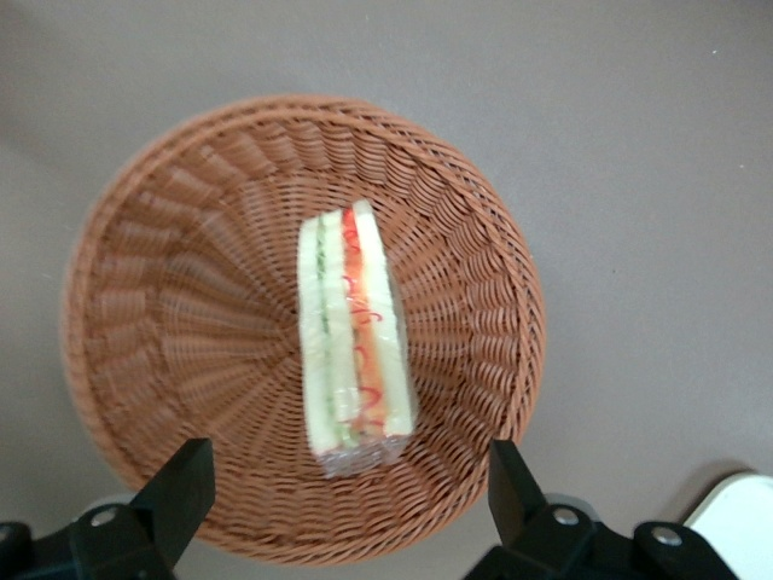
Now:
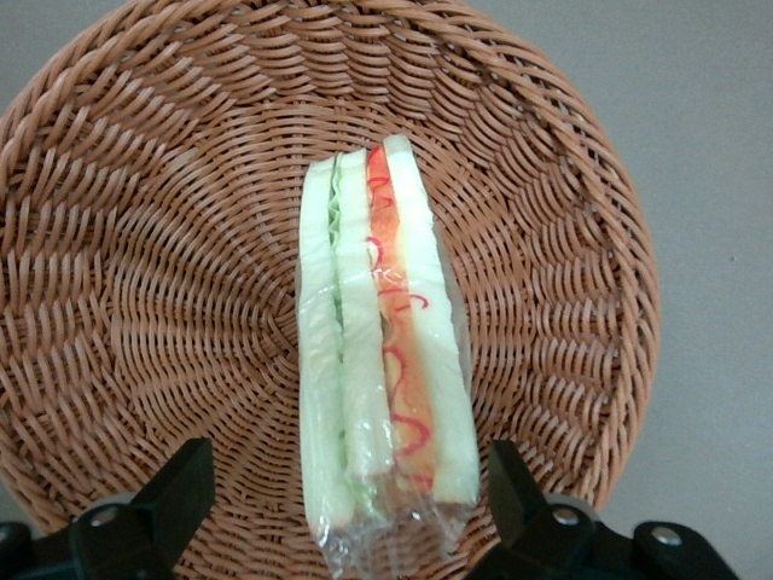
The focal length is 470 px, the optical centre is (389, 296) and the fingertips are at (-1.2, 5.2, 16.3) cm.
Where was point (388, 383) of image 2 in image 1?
[357, 368]
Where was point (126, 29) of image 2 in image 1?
[178, 144]
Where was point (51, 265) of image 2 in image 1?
[120, 299]
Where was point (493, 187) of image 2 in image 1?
[434, 229]
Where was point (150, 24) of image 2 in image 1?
[193, 140]
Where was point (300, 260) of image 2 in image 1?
[298, 291]
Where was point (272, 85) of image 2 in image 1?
[274, 166]
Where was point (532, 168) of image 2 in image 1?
[456, 218]
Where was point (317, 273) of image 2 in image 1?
[310, 301]
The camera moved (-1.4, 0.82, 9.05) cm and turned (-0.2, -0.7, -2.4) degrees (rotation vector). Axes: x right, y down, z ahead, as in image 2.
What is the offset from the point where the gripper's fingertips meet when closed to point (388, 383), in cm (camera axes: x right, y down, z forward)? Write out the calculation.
In image 1: (357, 368)
Lens distortion: small
With the camera's turn undone = (357, 368) rotated by (0.2, 0.7, 2.4) degrees = (360, 365)
Disparity in x = 360 - 388 = -28 px
Pixels from centre = 360 - 389 = -29 px
Depth = (focal length * move right - pixels from centre * move ahead) / disparity = (470 * (-1.4) - (-29) * 9.05) / (-28) = (-658 - (-262.45)) / (-28) = -395.55 / (-28) = 14.1 cm
Right of the camera = (x - centre x) * depth / focal length = (388 - 389) * 14.1 / 470 = 0.0 cm
Down from the camera = (y - centre y) * depth / focal length = (383 - 296) * 14.1 / 470 = 2.6 cm
Offset = (right, down, depth) - fingertips = (0.0, 2.6, 14.1) - (-1.2, 5.2, 16.3) = (1.2, -2.6, -2.2) cm
If I closed now, would that point be between the fingertips? no
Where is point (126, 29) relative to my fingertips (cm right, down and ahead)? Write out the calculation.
In image 1: (178, 144)
Lens distortion: small
With the camera's turn undone = (178, 144) rotated by (0.2, 0.7, 2.4) degrees = (191, 134)
Disparity in y = 134 - 29 = 105 px
Pixels from centre = 134 - 296 = -162 px
Depth = (focal length * move down - pixels from centre * move ahead) / disparity = (470 * 0.82 - (-162) * 9.05) / 105 = (385.4 - (-1466.1)) / 105 = 1851.5 / 105 = 17.6 cm
Right of the camera = (x - centre x) * depth / focal length = (126 - 389) * 17.6 / 470 = -9.8 cm
Down from the camera = (y - centre y) * depth / focal length = (29 - 296) * 17.6 / 470 = -10.0 cm
Offset = (right, down, depth) - fingertips = (-9.8, -10.0, 17.6) - (-1.2, 5.2, 16.3) = (-8.6, -15.2, 1.3) cm
If I closed now, would that point be between the fingertips? no
